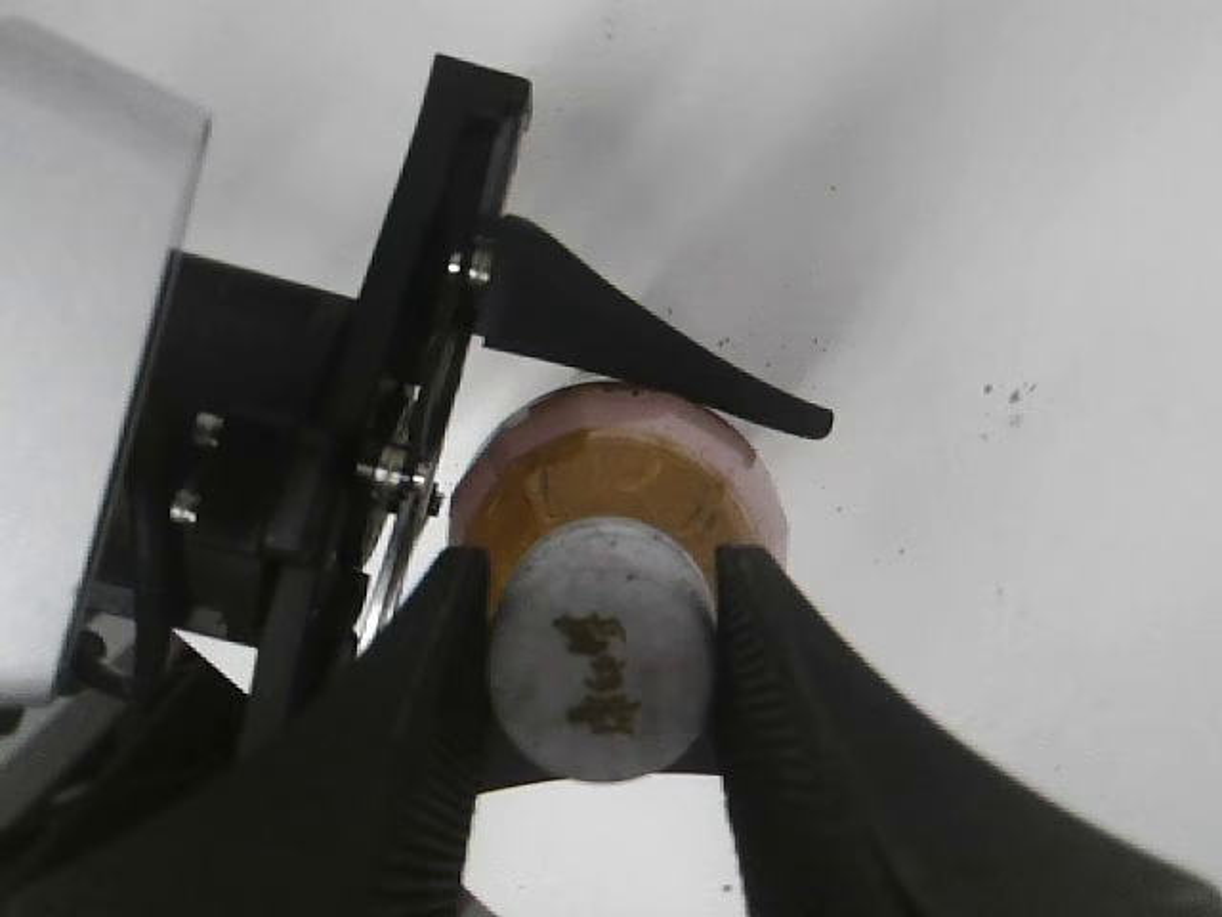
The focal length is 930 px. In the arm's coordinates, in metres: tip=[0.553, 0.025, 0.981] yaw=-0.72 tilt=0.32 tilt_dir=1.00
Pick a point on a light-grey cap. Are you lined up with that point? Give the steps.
Light-grey cap: at (598, 652)
Going straight down, the gripper lands at: (606, 620)
Error right in the picture ~ -0.001 m
Error up in the picture ~ 0.000 m
Picture right, in the arm's axes = (cos(yaw), sin(yaw)) = (cos(-0.72), sin(-0.72)) = (0.752, -0.659)
Picture up, in the arm's axes = (-sin(yaw), cos(yaw)) = (0.659, 0.752)
Move = error right * picture right + error up * picture up = -0.001 * (0.752, -0.659) + 0.000 * (0.659, 0.752) = (-0.001, 0.001) m
Goal = tip + move = (0.553, 0.025) + (-0.001, 0.001) = (0.552, 0.026) m
Distance to move = sqrt((-0.001)**2 + 0.001**2) = 0.001 m
Lined up (within 0.02 m)? 0.001 < 0.02, so yes
